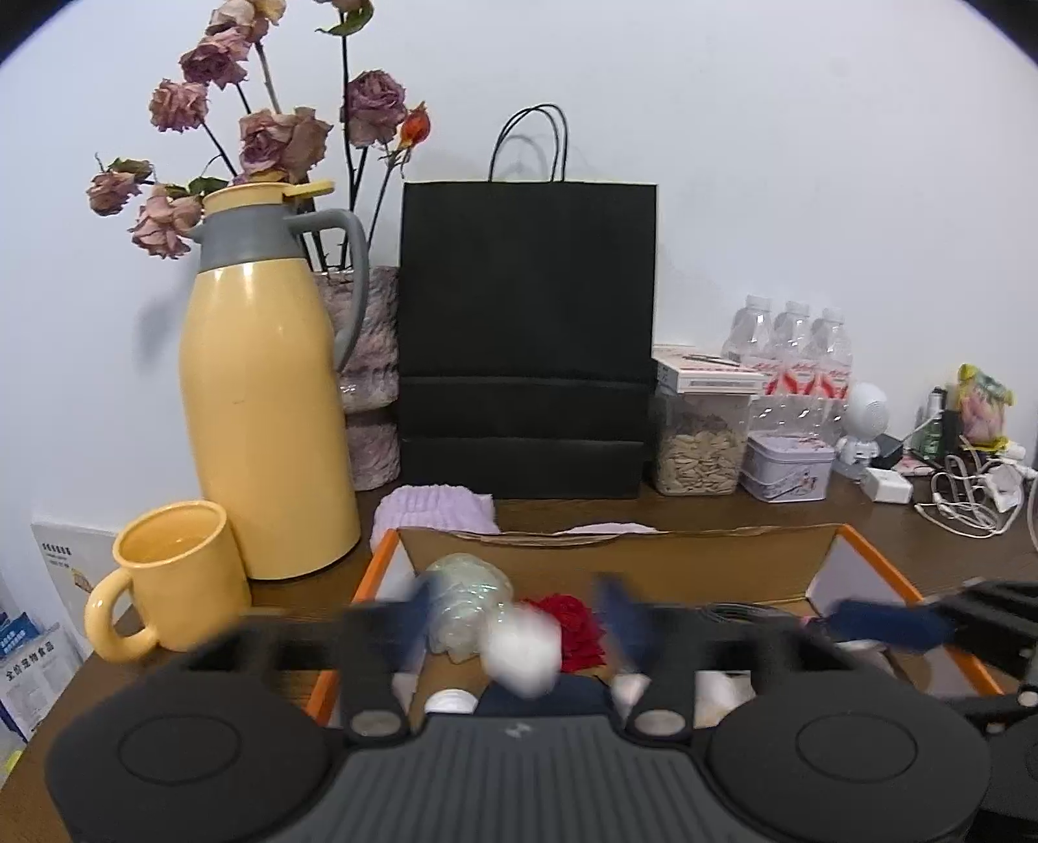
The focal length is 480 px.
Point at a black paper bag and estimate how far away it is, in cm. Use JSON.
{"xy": [525, 337], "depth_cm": 45.5}
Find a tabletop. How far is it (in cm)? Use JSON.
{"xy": [312, 589], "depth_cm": 34.7}
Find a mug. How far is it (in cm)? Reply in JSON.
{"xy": [168, 584], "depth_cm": 24.3}
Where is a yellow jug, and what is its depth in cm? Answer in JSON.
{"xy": [260, 402], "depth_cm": 30.7}
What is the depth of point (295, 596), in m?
0.337
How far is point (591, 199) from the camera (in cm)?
40.3
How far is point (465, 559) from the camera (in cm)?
29.6
